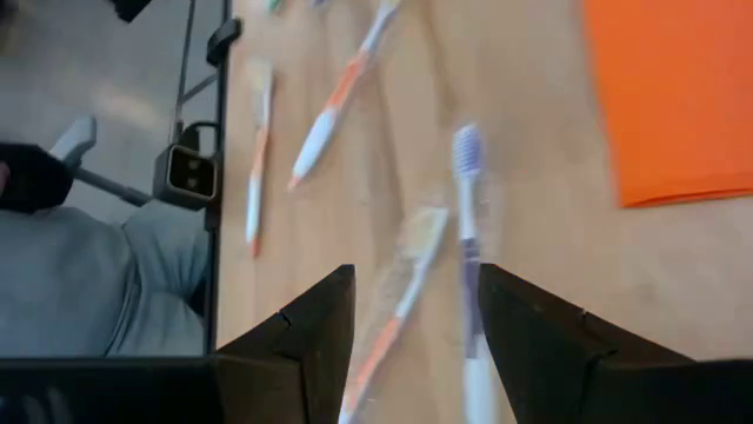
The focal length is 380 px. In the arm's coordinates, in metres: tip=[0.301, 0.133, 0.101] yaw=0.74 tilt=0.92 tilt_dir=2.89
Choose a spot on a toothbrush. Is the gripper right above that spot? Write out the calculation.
Toothbrush: pixel (320, 134)
Where the gripper would land: (520, 311)
Error right in the image ≈ -0.127 m
Error up in the image ≈ 0.138 m
Image right, in the arm's axes = (cos(yaw), sin(yaw)) = (cos(0.74), sin(0.74)) = (0.738, 0.674)
Image up, in the arm's axes = (-sin(yaw), cos(yaw)) = (-0.674, 0.738)
Move = error right × image right + error up × image up = -0.127 × (0.738, 0.674) + 0.138 × (-0.674, 0.738) = (-0.187, 0.016) m
Target = tip + move = (0.301, 0.133) + (-0.187, 0.016) = (0.114, 0.149) m
Length of the move = √((-0.187)² + 0.016²) = 0.188 m
Lined up (within 0.02 m)? 0.188 ≥ 0.02, so no
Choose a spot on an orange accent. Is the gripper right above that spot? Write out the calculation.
Orange accent: pixel (357, 65)
Where the gripper would land: (520, 311)
Error right in the image ≈ -0.096 m
Error up in the image ≈ 0.190 m
Image right, in the arm's axes = (cos(yaw), sin(yaw)) = (cos(0.74), sin(0.74)) = (0.738, 0.674)
Image up, in the arm's axes = (-sin(yaw), cos(yaw)) = (-0.674, 0.738)
Move = error right × image right + error up × image up = -0.096 × (0.738, 0.674) + 0.190 × (-0.674, 0.738) = (-0.199, 0.076) m
Target = tip + move = (0.301, 0.133) + (-0.199, 0.076) = (0.102, 0.209) m
Length of the move = √((-0.199)² + 0.076²) = 0.213 m
Lined up (within 0.02 m)? 0.213 ≥ 0.02, so no
